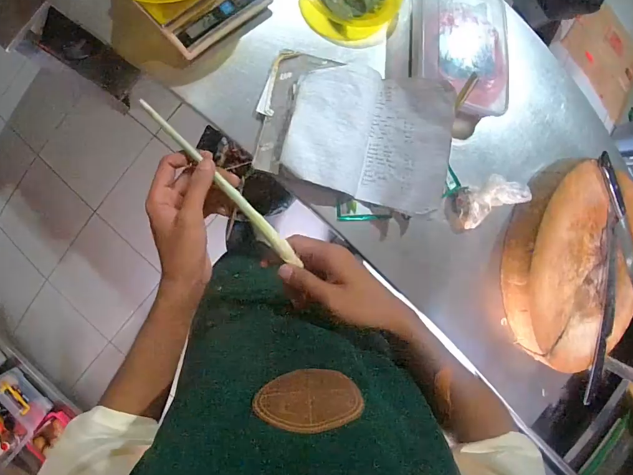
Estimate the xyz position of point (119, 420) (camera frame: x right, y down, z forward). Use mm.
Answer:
(-204, 203, 339)

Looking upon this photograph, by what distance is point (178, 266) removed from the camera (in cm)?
35.4

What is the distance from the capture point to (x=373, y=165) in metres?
0.584

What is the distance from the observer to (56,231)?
1.350 metres

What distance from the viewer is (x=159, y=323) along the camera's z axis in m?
0.352

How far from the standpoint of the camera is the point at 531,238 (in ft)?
1.821

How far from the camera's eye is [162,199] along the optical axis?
1.188ft

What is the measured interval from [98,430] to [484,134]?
28.58 inches

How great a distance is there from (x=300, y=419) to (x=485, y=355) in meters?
0.583

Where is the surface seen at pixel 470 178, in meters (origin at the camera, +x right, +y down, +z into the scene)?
(0.264, -0.096, 0.604)

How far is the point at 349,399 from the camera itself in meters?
0.271

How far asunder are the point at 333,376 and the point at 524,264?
429mm

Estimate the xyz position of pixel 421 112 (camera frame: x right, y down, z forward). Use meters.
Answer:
(0.163, -0.181, 0.533)

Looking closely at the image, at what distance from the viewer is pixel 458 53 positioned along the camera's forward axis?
52.3 centimetres

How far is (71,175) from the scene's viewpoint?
130.7cm
